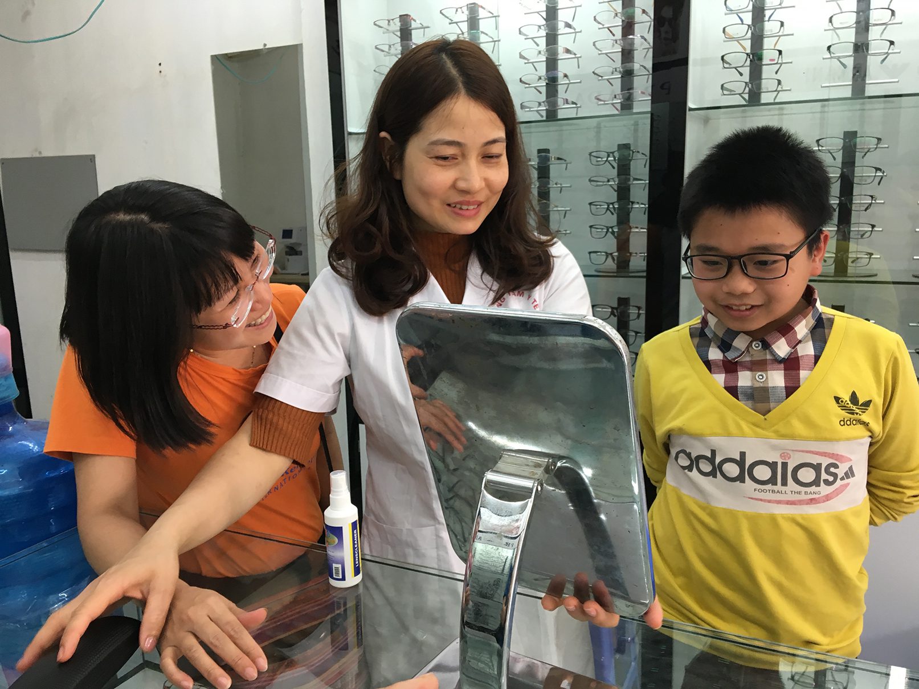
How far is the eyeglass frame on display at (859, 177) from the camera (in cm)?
189.8
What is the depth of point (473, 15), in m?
2.154
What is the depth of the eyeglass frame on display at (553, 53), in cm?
213.9
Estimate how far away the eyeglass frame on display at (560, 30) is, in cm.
211.9
